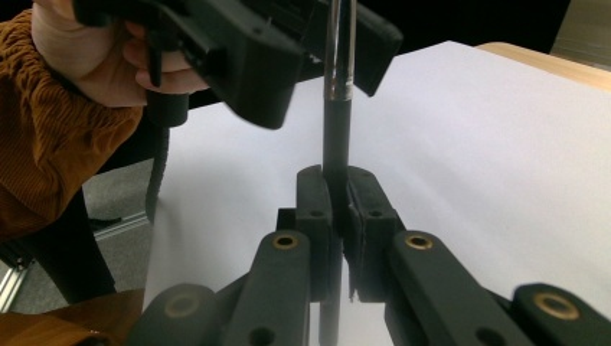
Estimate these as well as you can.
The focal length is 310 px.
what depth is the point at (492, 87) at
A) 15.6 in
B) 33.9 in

A

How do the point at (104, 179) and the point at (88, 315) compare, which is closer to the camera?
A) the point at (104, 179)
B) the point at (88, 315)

B

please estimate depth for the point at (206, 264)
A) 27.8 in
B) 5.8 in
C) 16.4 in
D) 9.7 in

D

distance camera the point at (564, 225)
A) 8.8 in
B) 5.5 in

A

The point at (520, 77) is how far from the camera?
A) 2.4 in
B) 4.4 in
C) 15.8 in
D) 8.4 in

C

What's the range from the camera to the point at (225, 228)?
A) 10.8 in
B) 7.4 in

A

